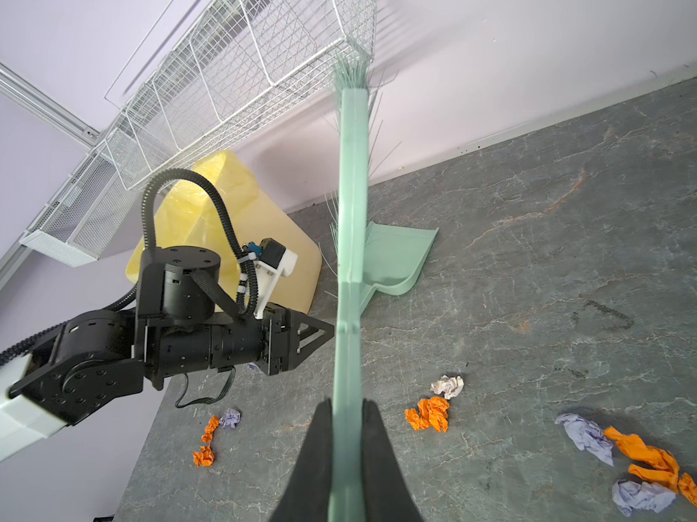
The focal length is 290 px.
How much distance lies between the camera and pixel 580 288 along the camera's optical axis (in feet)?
1.13

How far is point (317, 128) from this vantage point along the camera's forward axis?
60.1cm

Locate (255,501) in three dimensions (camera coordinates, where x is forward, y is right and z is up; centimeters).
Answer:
(46.0, -14.3, -34.4)

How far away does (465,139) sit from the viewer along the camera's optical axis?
550 mm

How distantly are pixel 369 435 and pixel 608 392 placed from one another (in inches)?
13.36

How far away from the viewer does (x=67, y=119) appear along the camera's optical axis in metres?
0.67

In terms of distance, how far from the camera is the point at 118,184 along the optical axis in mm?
624

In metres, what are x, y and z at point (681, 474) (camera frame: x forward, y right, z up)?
(0.247, 0.269, -0.161)

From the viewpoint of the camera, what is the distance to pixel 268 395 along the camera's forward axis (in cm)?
54.1

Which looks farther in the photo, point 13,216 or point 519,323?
point 13,216

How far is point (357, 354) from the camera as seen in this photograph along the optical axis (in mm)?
88

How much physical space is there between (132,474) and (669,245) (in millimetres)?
1005

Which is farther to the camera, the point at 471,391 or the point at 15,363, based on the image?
the point at 471,391

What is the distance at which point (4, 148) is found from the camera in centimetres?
61.0

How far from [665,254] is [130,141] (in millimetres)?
918

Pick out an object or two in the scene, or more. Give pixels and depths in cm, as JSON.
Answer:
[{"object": "brush", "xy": [353, 180], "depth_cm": 9.7}, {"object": "table", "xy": [556, 226], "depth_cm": 38.8}]

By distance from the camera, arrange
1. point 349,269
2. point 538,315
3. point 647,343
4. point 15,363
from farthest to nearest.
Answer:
1. point 538,315
2. point 647,343
3. point 15,363
4. point 349,269

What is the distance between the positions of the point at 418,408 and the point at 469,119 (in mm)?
451
